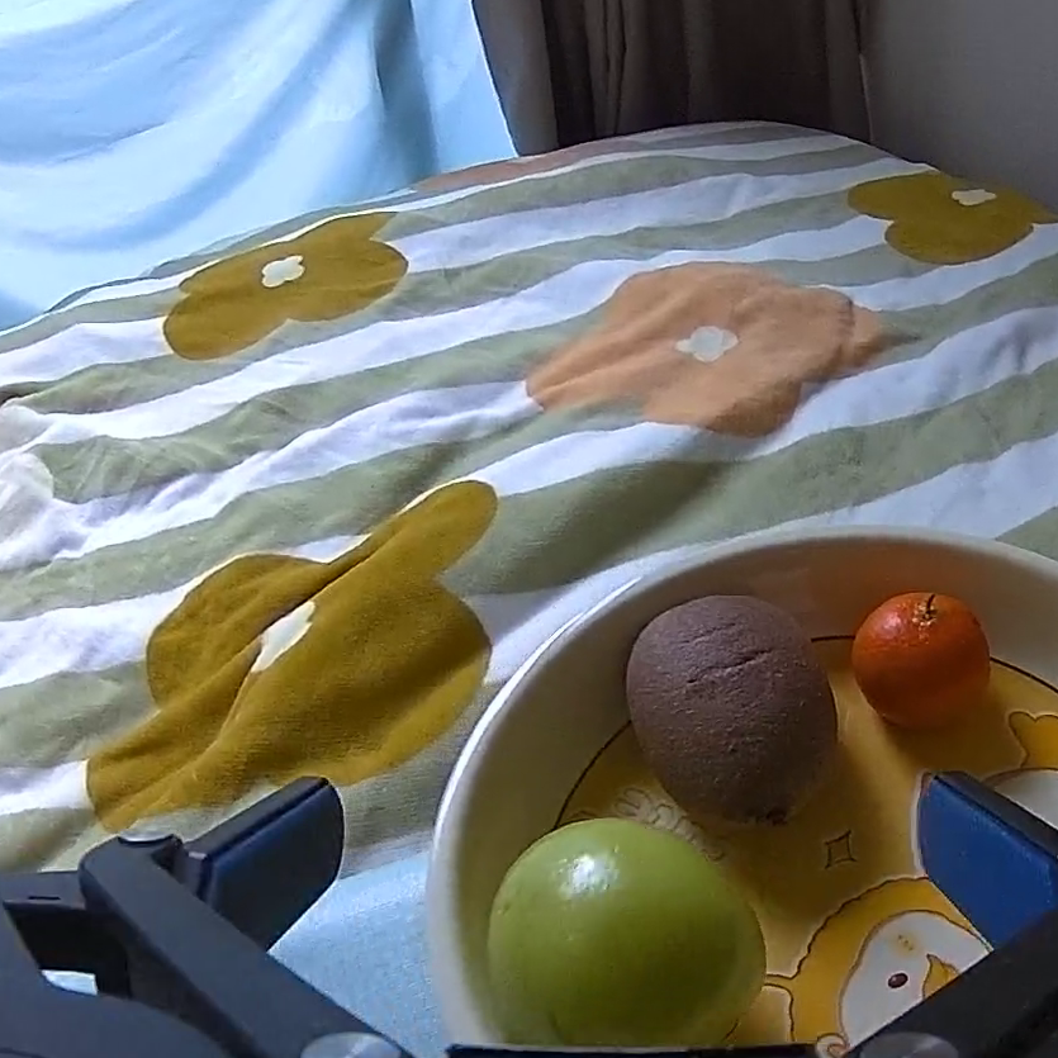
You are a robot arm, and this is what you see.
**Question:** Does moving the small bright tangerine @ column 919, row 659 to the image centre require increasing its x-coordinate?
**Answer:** No.

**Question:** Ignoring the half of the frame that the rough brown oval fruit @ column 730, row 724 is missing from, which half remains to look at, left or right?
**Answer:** Right.

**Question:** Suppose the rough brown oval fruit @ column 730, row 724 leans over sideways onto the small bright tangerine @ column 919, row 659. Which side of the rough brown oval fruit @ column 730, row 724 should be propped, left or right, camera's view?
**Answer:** Right.

